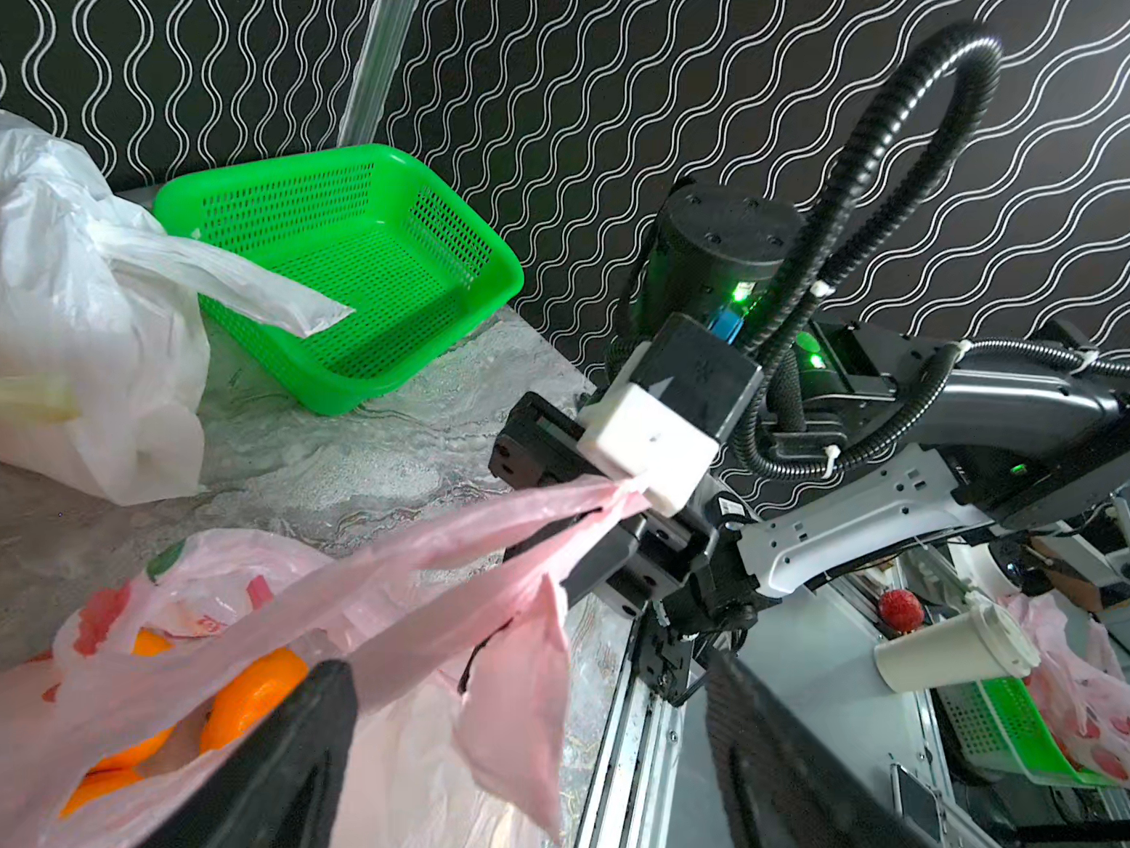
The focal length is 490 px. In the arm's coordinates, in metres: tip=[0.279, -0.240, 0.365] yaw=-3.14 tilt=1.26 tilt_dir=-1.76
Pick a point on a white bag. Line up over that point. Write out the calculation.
White bag: pixel (27, 277)
Spot straight below the gripper: (266, 832)
Error right in the picture ≈ -0.218 m
Error up in the picture ≈ 0.203 m
Picture right, in the arm's axes = (cos(yaw), sin(yaw)) = (cos(-3.14), sin(-3.14)) = (-1.000, -0.002)
Picture up, in the arm's axes = (-sin(yaw), cos(yaw)) = (0.002, -1.000)
Move = error right · picture right + error up · picture up = -0.218 · (-1.000, -0.002) + 0.203 · (0.002, -1.000) = (0.218, -0.203) m
New position = tip + move = (0.279, -0.240) + (0.218, -0.203) = (0.497, -0.443) m
Distance to move = √(0.218² + (-0.203)²) = 0.298 m
Lined up before the move (within 0.02 m)? 0.298 ≥ 0.02, so no
